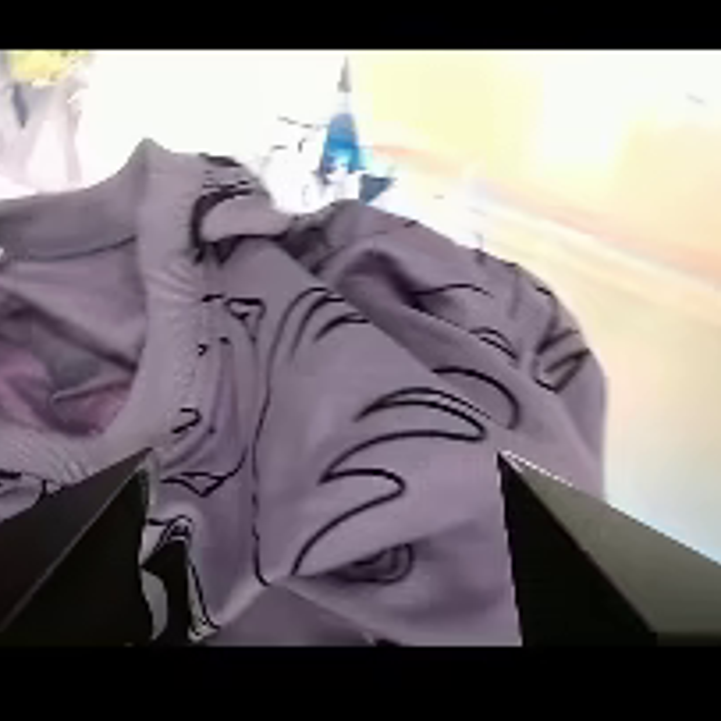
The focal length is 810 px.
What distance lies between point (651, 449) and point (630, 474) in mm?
13

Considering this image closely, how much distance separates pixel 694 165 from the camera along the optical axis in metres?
0.334

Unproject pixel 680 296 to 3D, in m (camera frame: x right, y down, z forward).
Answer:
(0.128, -0.026, 0.336)

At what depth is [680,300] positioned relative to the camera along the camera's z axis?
0.336 meters

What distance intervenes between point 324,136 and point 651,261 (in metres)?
0.146

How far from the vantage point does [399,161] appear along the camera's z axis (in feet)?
1.160

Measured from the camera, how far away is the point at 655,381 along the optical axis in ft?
1.099

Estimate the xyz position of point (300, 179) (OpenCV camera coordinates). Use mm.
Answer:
(-27, -79, 359)

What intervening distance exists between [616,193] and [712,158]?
1.45 inches

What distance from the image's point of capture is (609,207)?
34.1 cm

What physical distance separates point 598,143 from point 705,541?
16.7 cm

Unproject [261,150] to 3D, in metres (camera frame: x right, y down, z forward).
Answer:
(-0.044, -0.092, 0.361)

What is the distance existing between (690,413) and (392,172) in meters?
0.158

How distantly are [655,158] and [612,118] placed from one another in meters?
0.023

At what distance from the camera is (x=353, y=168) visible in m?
0.356

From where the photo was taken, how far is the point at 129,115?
36.8 cm

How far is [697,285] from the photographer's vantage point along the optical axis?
335mm

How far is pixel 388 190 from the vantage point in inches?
13.93
